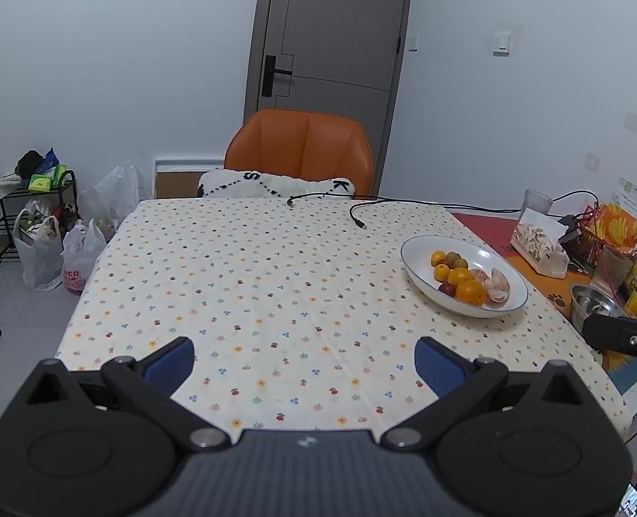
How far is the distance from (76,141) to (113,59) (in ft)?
1.670

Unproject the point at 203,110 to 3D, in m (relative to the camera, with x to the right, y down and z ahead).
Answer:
(-0.619, -0.809, 1.619)

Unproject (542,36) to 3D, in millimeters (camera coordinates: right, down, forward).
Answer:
(826, -808, 806)

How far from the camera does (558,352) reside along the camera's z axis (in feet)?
1.206

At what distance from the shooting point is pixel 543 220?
24.19 inches

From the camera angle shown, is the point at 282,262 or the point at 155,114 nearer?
the point at 282,262

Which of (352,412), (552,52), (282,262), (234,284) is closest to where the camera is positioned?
(352,412)

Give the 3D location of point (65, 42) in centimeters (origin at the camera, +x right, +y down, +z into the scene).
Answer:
(-135.9, -118.4, 112.9)

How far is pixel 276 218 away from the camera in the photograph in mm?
617

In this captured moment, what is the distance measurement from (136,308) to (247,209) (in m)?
0.338

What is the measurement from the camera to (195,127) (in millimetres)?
1652

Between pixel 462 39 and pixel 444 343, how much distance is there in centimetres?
151.4

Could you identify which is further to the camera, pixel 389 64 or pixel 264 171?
pixel 389 64

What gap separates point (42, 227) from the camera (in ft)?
4.053

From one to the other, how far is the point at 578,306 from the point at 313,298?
0.406 metres

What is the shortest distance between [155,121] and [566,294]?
6.245 ft

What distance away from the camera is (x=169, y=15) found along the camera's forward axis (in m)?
1.278

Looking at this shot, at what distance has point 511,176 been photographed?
3.606 ft

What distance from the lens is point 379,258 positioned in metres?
0.529

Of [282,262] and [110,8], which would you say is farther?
[110,8]

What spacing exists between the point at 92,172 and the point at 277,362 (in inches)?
73.79

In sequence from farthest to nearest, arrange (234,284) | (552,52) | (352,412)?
(552,52)
(234,284)
(352,412)

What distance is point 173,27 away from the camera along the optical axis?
1323 mm
